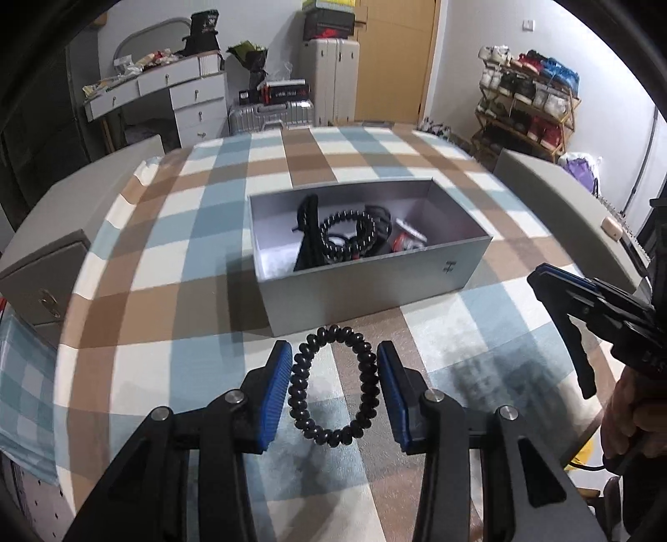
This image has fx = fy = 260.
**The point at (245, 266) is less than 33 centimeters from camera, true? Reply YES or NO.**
YES.

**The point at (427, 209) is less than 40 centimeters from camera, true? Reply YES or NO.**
YES.

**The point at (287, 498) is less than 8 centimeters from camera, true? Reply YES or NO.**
NO.

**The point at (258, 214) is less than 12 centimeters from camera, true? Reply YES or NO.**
NO.

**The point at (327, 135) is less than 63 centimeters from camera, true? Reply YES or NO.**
YES.

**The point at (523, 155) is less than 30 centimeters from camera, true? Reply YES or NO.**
NO.

